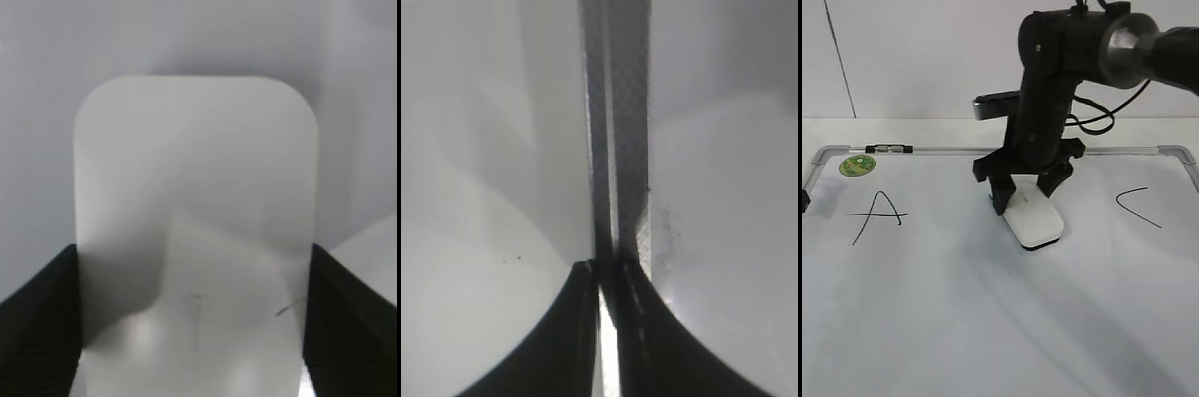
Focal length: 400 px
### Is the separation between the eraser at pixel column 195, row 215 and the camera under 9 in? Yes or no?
yes

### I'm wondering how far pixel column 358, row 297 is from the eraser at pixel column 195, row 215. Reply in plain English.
It comes to 1.6 in.

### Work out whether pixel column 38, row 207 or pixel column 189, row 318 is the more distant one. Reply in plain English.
It's pixel column 38, row 207.

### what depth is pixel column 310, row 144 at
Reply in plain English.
It's 3.9 in away.

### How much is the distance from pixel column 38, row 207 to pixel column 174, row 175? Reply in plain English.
2.5 in

